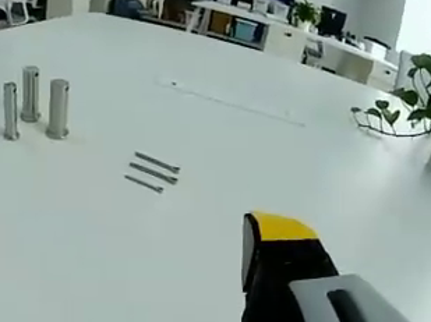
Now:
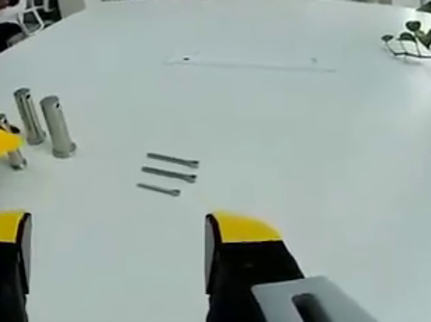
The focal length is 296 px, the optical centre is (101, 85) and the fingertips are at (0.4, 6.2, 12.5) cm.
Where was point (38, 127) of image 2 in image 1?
[35, 106]
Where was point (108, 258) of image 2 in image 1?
[94, 234]
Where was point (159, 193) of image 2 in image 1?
[145, 187]
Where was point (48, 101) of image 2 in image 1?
[58, 82]
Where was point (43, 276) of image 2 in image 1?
[31, 239]
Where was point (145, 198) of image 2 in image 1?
[131, 190]
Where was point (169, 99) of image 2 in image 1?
[157, 113]
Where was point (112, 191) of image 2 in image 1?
[99, 179]
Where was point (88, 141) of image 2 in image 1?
[82, 129]
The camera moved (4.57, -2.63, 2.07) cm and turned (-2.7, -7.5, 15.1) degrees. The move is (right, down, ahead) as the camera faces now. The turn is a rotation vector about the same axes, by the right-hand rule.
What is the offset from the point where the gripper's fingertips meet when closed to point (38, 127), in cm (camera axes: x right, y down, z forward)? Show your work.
Match in image 1: (35, 106)
Lens distortion: small
With the camera's turn undone = (35, 106) rotated by (2.7, 7.5, -15.1) degrees = (80, 103)
Parallax in x = 80 - 38 = 42 px
Pixels from centre = 80 - 101 = -21 px
Depth = (focal length · move right - pixels from centre · move ahead) / parallax = (296 · 4.57 - (-21) · 2.07) / 42 = (1352.72 - (-43.47)) / 42 = 1396.19 / 42 = 33.2 cm
Right of the camera ≈ -7.2 cm
Down from the camera ≈ 4.8 cm
From the fingertips = (right, down, depth) - fingertips = (-7.2, 4.8, 33.2) - (0.4, 6.2, 12.5) = (-7.6, -1.4, 20.7) cm
Between the fingers? no
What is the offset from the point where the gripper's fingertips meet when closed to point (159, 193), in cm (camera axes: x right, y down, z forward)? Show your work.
Match in image 1: (145, 187)
Lens distortion: small
With the camera's turn undone = (145, 187) rotated by (2.7, 7.5, -15.1) degrees = (208, 155)
Parallax in x = 208 - 159 = 49 px
Pixels from centre = 208 - 101 = 107 px
Depth = (focal length · move right - pixels from centre · move ahead) / parallax = (296 · 4.57 - 107 · 2.07) / 49 = (1352.72 - 221.49) / 49 = 1131.23 / 49 = 23.1 cm
Right of the camera ≈ 4.8 cm
Down from the camera ≈ 8.9 cm
From the fingertips = (right, down, depth) - fingertips = (4.8, 8.9, 23.1) - (0.4, 6.2, 12.5) = (4.4, 2.7, 10.6) cm
Between the fingers? no
